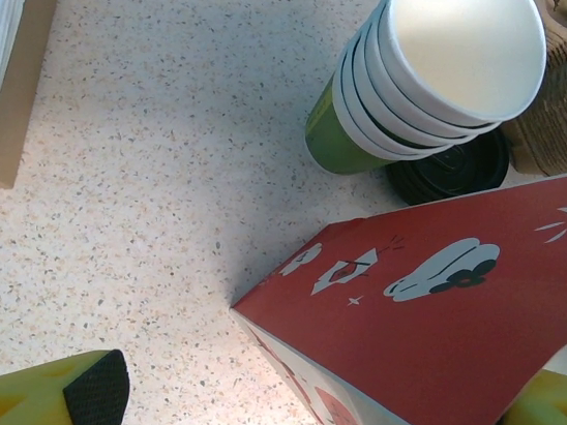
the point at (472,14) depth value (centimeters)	21.2
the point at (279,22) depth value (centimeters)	36.0
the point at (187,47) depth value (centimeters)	33.5
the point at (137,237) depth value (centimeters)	30.3
